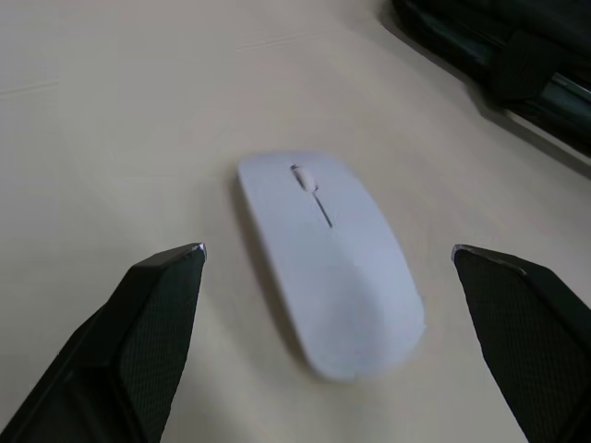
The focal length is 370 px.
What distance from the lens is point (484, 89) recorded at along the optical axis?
283mm

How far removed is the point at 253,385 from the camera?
0.372 feet

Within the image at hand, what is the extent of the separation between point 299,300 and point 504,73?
0.796 feet

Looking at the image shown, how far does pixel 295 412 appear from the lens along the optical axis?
112 millimetres

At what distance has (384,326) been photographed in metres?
0.13

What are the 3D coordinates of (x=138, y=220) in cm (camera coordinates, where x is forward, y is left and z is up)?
(14.0, 6.1, -0.1)

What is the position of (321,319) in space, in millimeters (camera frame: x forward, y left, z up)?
(124, -8, -35)

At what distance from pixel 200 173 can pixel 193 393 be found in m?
0.09

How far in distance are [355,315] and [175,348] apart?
6.7cm

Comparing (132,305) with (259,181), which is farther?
(259,181)

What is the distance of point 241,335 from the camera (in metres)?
0.12

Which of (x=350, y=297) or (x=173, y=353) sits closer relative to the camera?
(x=173, y=353)

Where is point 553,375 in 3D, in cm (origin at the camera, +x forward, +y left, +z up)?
(6.2, -4.4, -2.7)

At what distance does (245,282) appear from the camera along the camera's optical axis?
13.4cm

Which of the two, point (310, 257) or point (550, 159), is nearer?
point (310, 257)

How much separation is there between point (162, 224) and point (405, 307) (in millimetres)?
96

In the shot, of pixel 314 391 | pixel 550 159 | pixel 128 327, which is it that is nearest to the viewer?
pixel 128 327

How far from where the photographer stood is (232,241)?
0.471 ft

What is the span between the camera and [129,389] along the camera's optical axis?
0.06 metres

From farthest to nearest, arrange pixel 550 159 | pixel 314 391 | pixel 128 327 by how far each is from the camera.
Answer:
pixel 550 159, pixel 314 391, pixel 128 327

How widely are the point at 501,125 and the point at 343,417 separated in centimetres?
23.5

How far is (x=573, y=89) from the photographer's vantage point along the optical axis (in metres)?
0.25

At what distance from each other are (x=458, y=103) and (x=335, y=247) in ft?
0.61
